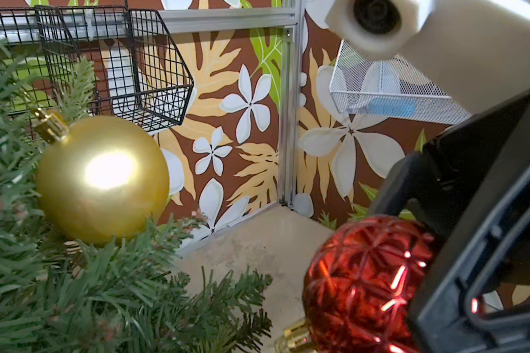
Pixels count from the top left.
Query: How wide is the gold ball, for grasping purposes? Tell me briefly.
Result: Probably around 5.2 cm.
Query: How far into the scene is the gold ball, counting from the camera? Tell me briefly.
Result: Estimated at 14.1 cm.
